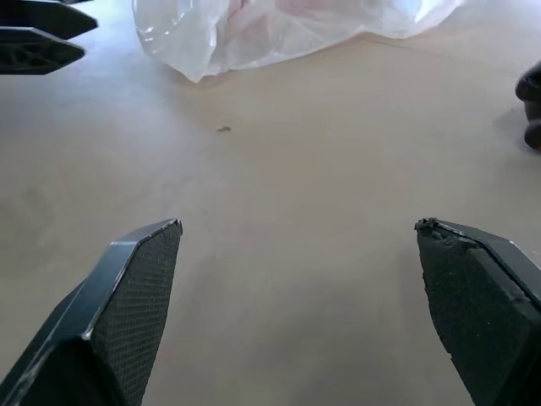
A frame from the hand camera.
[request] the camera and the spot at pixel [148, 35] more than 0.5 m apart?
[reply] No
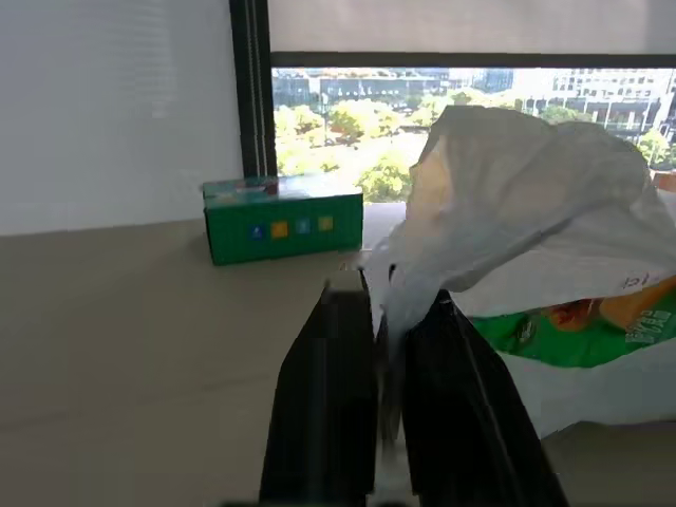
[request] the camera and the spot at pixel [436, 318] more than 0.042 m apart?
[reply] Yes
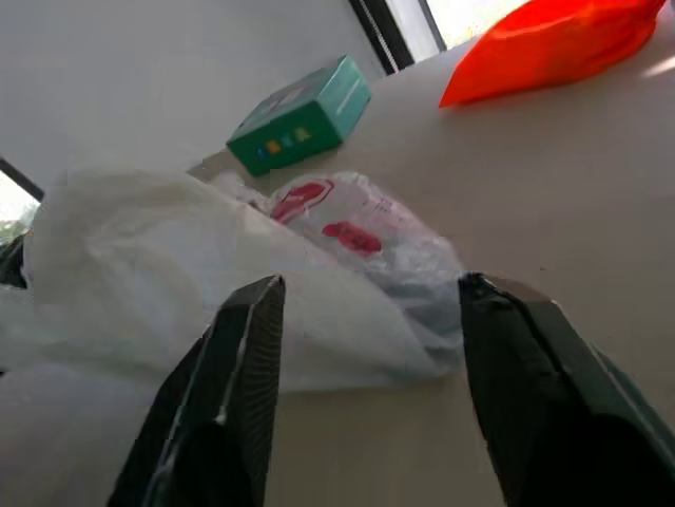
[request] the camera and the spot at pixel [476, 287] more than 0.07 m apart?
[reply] Yes
